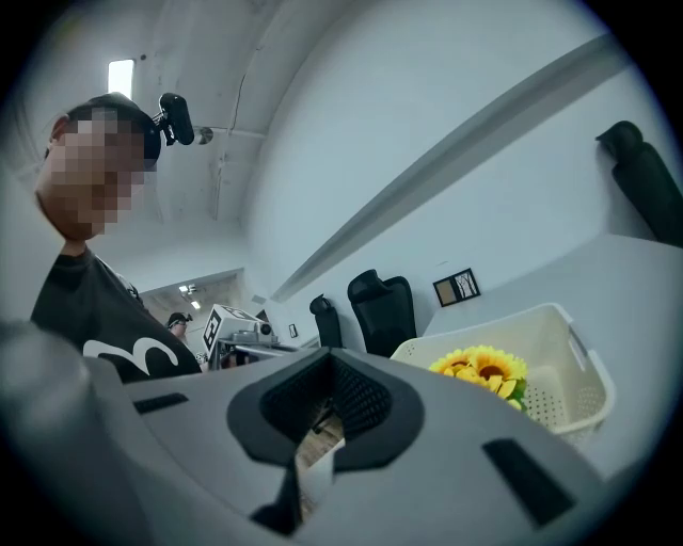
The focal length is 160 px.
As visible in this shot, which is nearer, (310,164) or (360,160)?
(360,160)

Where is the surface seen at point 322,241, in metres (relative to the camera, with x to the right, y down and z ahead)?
(-0.119, -0.231, 1.203)

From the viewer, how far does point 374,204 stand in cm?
91.1

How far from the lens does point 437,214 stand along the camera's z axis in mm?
758

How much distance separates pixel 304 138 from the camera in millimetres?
1056

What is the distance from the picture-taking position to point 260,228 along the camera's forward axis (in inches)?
75.51

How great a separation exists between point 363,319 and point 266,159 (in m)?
1.916

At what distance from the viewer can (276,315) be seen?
2.370 m

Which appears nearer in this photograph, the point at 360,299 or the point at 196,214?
the point at 360,299

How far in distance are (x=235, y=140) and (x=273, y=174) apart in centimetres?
63.0

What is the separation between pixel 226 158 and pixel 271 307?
2.108 meters

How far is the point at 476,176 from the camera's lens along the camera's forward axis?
566mm

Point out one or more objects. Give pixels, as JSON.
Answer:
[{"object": "flowers", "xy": [483, 369]}]

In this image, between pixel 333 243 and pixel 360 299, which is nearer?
pixel 360 299

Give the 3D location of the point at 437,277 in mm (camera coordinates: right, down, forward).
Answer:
(560, 33, 835)

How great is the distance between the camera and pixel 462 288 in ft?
2.392

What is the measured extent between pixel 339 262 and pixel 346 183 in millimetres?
629

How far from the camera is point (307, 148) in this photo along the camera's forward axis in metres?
1.064
